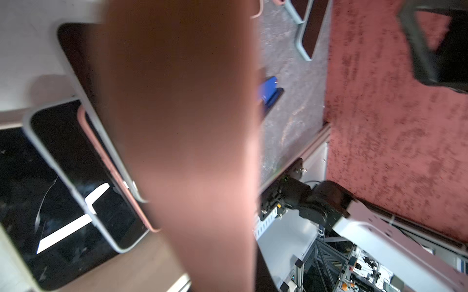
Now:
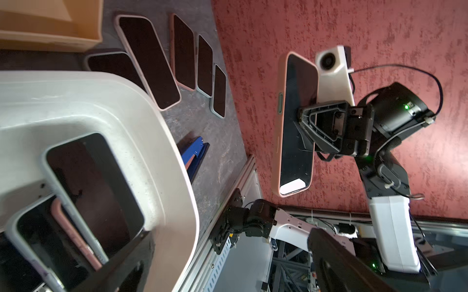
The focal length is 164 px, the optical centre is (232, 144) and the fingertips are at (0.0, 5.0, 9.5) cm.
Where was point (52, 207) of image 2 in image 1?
[78, 112]
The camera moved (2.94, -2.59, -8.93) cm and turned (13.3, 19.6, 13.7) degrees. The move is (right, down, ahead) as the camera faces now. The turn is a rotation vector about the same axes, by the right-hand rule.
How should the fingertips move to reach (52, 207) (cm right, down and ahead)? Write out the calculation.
Match in image 1: (78, 112)
Lens distortion: small
With the camera's turn undone = (78, 112) rotated by (-13.3, -19.6, -13.7) degrees = (-90, 213)
Parallax in x = -90 - 52 = -142 px
Pixels from centre = -90 - 232 = -322 px
Depth = (focal length * move right - pixels from centre * move ahead) / parallax = (164 * 2.94 - (-322) * (-8.93)) / (-142) = (482.16 - 2875.46) / (-142) = -2393.3 / (-142) = 16.9 cm
Right of the camera: about -18.6 cm
Down from the camera: about 6.1 cm
From the fingertips = (right, down, depth) - fingertips = (-18.6, 6.1, 16.9) - (0.0, 5.0, 9.5) = (-18.6, 1.1, 7.4) cm
Between the fingers? no
